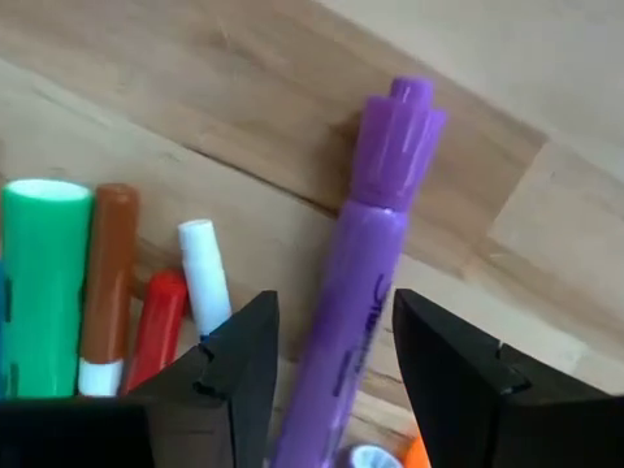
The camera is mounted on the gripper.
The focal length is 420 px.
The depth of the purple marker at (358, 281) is 102 millimeters.
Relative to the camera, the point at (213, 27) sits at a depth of 97 millimeters.
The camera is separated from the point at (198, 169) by 106 millimeters.
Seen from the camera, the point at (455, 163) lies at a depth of 111 millimeters.
